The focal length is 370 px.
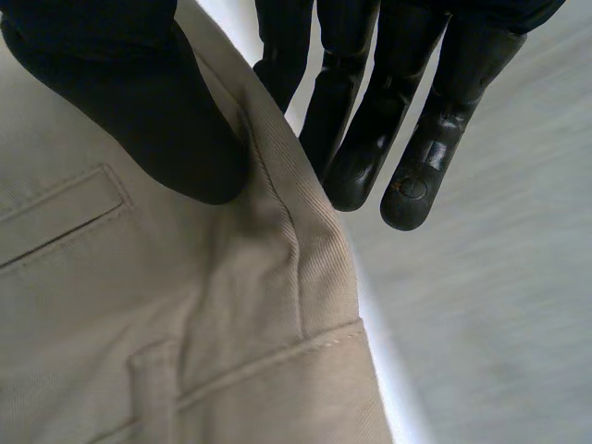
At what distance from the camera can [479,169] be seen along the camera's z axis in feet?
1.80

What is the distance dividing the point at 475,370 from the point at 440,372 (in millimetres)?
52

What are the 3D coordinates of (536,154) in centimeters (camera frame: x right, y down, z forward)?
(34.6, -9.2, 51.1)

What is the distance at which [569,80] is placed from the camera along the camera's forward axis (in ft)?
1.62

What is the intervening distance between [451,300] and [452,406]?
0.545ft

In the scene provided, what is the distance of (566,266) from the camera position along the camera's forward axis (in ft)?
1.62

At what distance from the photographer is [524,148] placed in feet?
1.70

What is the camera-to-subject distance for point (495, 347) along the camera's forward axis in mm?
535

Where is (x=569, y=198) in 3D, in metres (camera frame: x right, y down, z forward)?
(0.377, -0.028, 0.492)

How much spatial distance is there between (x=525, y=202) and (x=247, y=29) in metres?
0.62

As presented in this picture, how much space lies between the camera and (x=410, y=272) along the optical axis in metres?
0.60

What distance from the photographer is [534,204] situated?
1.681 feet

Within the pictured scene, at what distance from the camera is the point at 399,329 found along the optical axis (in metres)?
0.61

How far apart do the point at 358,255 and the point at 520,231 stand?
25.0 cm

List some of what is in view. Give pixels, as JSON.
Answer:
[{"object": "pocket slit", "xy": [65, 222]}]
